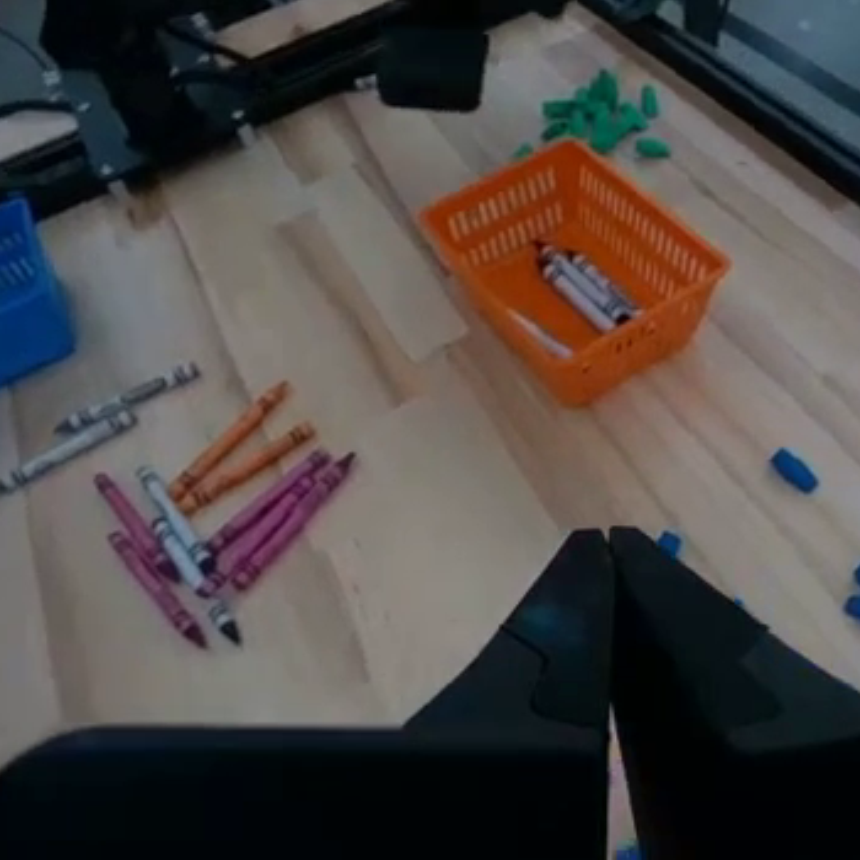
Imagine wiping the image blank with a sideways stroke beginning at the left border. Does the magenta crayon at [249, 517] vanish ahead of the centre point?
Yes.
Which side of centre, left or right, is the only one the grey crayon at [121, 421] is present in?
Left.
